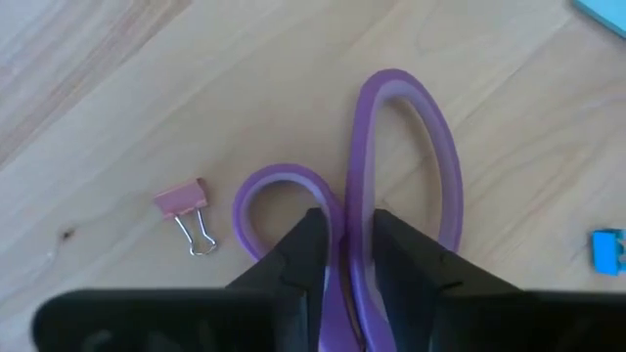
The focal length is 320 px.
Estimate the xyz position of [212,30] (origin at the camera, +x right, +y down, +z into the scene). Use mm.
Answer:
(-32, -46, 100)

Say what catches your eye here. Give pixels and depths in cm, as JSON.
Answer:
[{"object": "blue clip", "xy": [608, 248], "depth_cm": 11.2}, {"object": "large loop meet", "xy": [344, 209], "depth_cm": 10.3}, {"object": "pink binder clip", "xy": [187, 199], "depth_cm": 10.0}]

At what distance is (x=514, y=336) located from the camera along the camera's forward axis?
0.04 m

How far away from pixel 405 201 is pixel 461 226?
2.0 centimetres

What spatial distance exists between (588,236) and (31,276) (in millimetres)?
188

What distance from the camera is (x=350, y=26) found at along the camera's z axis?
105 mm

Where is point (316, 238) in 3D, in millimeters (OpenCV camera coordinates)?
(1, 16, 82)

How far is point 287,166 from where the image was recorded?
0.10m

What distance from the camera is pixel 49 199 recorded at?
96 mm

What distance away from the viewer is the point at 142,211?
0.325ft

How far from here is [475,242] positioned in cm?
11.0

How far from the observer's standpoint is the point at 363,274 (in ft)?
0.30

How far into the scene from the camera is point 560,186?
4.46 inches

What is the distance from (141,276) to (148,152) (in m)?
0.04

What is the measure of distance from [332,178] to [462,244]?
0.169 feet
